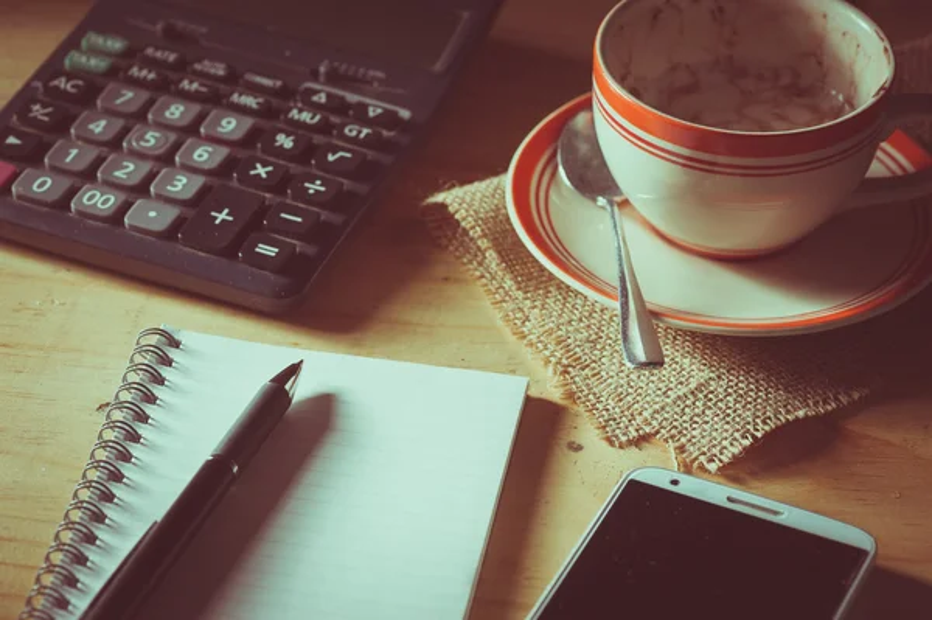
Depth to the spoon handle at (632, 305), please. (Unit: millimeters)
514
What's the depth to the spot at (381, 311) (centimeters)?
54.8
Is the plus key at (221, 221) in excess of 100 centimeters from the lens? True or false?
False
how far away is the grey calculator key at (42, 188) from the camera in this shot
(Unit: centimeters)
55.8
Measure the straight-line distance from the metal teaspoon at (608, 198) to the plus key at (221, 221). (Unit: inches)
5.4
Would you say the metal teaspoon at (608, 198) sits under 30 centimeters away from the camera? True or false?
False
